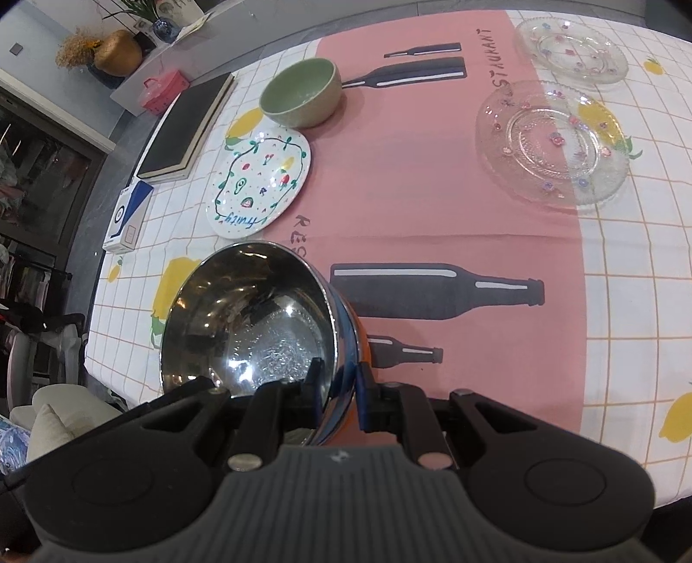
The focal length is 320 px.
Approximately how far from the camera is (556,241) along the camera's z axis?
20.8cm

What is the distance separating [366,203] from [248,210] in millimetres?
138

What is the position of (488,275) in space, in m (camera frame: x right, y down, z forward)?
(0.110, -0.012, 0.226)

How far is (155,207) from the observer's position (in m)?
0.450

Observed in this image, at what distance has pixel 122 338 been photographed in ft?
1.313

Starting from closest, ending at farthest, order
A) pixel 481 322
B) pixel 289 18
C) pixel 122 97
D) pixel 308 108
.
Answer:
pixel 481 322
pixel 308 108
pixel 289 18
pixel 122 97

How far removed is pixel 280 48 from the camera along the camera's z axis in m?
1.190

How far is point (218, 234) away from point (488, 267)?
0.916 ft

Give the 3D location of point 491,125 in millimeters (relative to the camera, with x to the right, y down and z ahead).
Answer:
(142, -157, 253)

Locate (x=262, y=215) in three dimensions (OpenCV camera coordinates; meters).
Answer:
(-0.083, -0.081, 0.327)

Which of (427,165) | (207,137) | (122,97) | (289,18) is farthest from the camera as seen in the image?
(122,97)

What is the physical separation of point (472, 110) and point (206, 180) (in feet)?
1.118

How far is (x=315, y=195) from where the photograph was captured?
0.311 metres

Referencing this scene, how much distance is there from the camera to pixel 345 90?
0.339m

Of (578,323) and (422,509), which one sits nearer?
(422,509)

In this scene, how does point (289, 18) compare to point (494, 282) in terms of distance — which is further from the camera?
point (289, 18)

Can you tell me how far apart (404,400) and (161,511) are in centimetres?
6.9

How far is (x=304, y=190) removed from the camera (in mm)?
318

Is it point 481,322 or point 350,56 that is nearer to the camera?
point 481,322

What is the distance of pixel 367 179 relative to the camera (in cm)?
29.2

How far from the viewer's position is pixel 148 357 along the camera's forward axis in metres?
0.359

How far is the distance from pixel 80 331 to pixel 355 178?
5.409 feet

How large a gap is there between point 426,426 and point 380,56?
42.8cm
